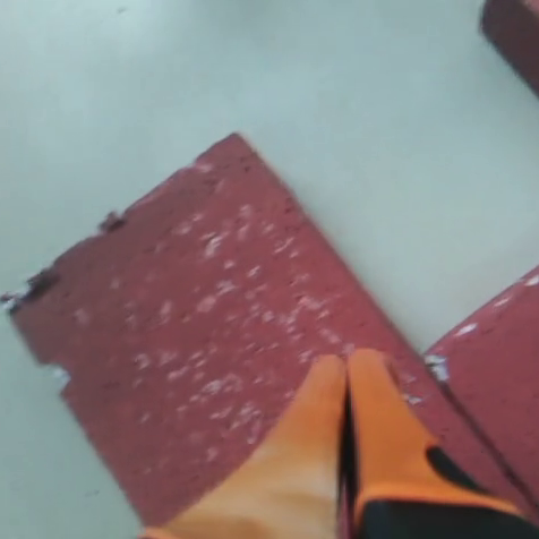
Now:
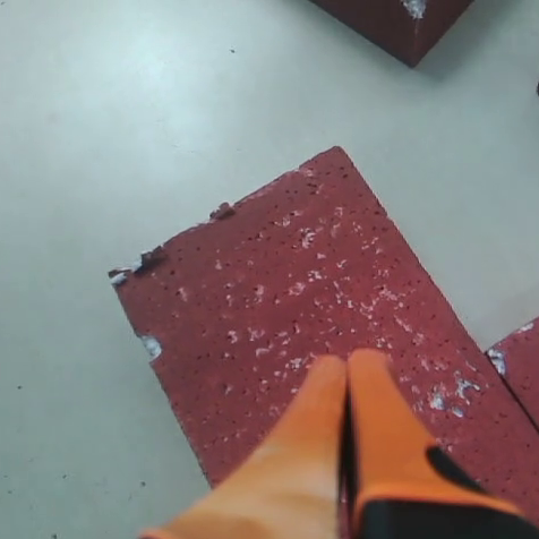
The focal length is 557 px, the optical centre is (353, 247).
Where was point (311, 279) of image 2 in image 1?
[221, 291]
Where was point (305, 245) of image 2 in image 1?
[209, 253]
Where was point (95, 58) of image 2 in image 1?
out of view
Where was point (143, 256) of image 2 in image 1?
[29, 281]
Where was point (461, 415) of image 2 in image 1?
hidden
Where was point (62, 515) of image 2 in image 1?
out of view
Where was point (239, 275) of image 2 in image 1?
[140, 293]
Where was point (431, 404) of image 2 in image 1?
hidden
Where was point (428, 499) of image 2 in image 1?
on the gripper
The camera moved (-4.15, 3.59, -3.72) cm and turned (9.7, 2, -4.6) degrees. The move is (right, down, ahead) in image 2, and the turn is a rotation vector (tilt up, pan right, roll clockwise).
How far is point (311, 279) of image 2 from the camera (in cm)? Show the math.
Same point in image 1: (221, 291)
Lens distortion: small
With the camera's turn undone = (221, 291) rotated by (-9.7, -2, 4.6) degrees = (189, 377)
Parallax in x = 189 - 311 = -122 px
Pixels from centre = 189 - 353 = -164 px
Depth = (focal length * move right - pixels from centre * move ahead) / parallax = (557 * (-4.15) - (-164) * (-3.72)) / (-122) = (-2311.55 - 610.08) / (-122) = -2921.63 / (-122) = 23.9 cm
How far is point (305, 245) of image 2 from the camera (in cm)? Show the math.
Same point in image 1: (209, 253)
Lens distortion: small
With the camera's turn undone = (209, 253) rotated by (-9.7, -2, 4.6) degrees = (182, 336)
Parallax in x = 182 - 305 = -123 px
Pixels from centre = 182 - 353 = -171 px
Depth = (focal length * move right - pixels from centre * move ahead) / parallax = (557 * (-4.15) - (-171) * (-3.72)) / (-123) = (-2311.55 - 636.12) / (-123) = -2947.67 / (-123) = 24.0 cm
